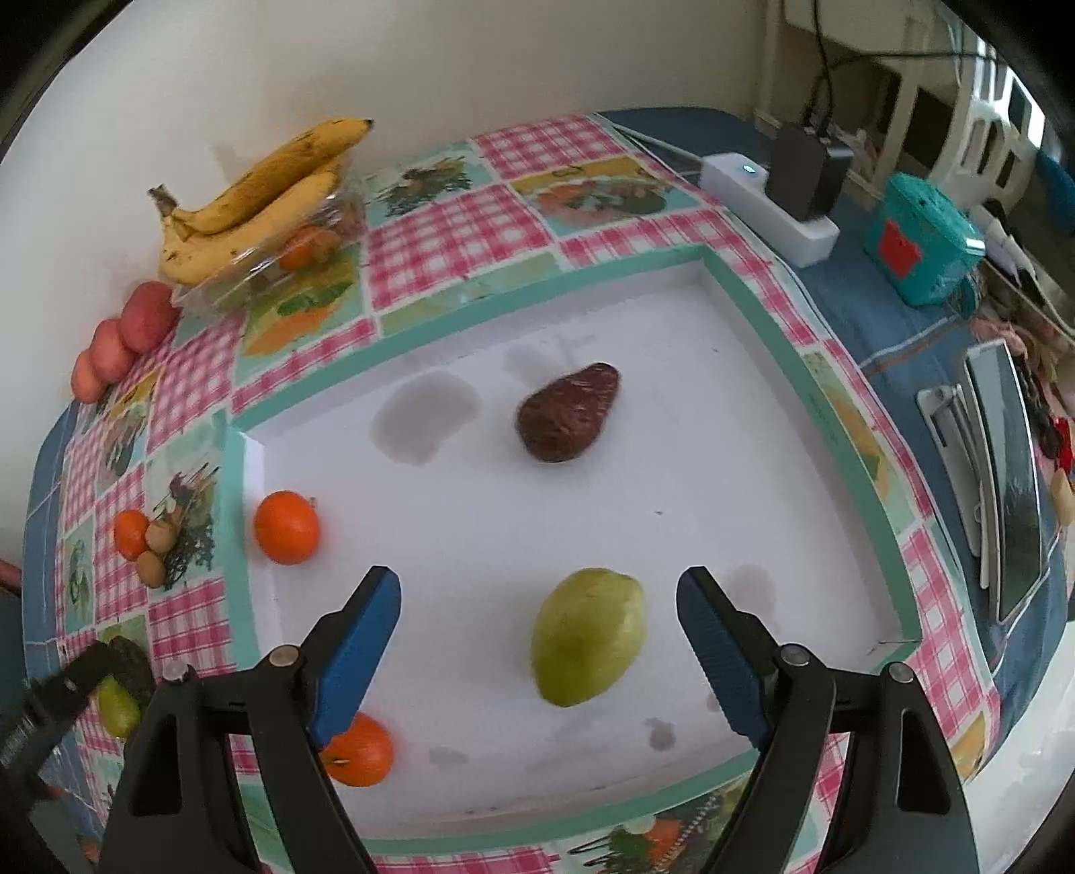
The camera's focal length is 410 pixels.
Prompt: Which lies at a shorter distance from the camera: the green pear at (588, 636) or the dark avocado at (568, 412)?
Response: the green pear

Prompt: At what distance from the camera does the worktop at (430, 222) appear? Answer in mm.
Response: roughly 272 millimetres

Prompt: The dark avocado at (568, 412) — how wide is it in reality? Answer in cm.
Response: roughly 3.1 centimetres

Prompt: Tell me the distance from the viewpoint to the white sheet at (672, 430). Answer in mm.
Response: roughly 183 millimetres

